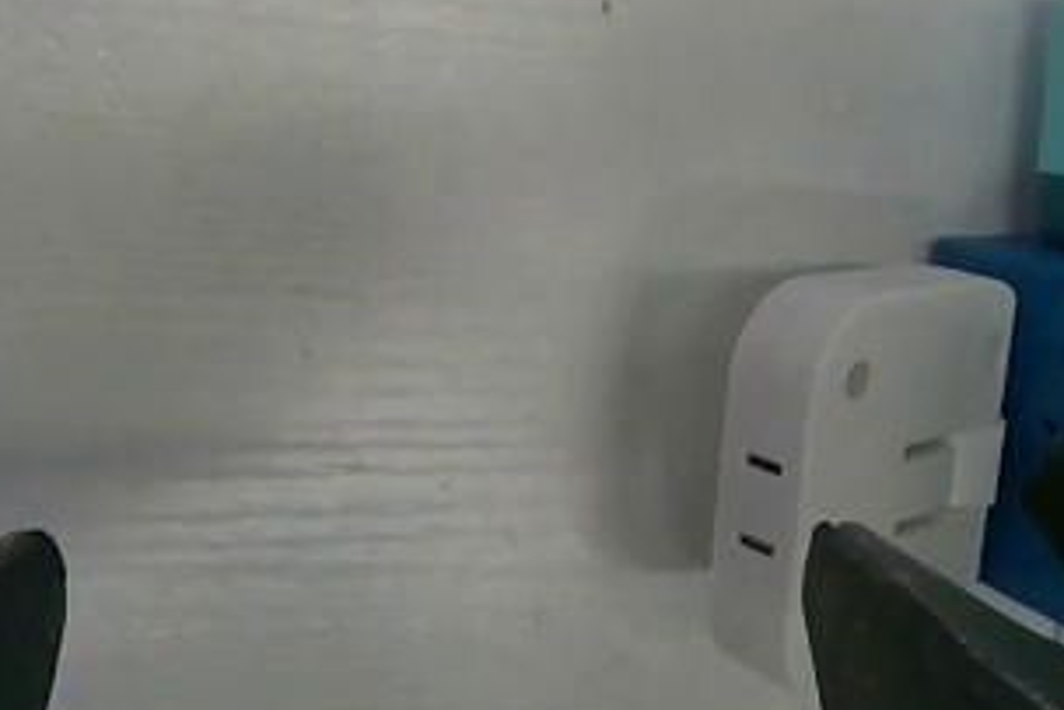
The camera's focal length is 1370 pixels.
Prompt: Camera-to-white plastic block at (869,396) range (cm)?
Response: Approximately 20.5 cm.

